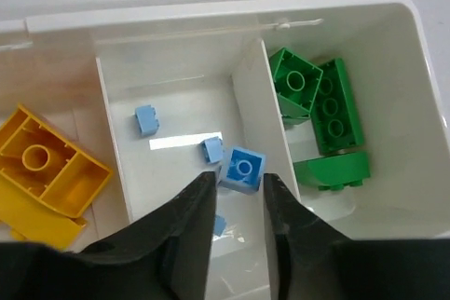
If I'm looking into the lens and want the small blue brick at (x=222, y=226) moved next to the small pale blue lego at (x=145, y=113), do I move it to my right or left?
right
If the picture were rotated 90 degrees to the right, would the small pale blue lego at (x=145, y=113) sit above or below the small blue brick at (x=222, y=226)?
above
Using the usual image convention with the origin at the top-left corner, which has a greater row index: the small pale blue lego at (x=145, y=113) or the small blue brick at (x=222, y=226)?
the small blue brick
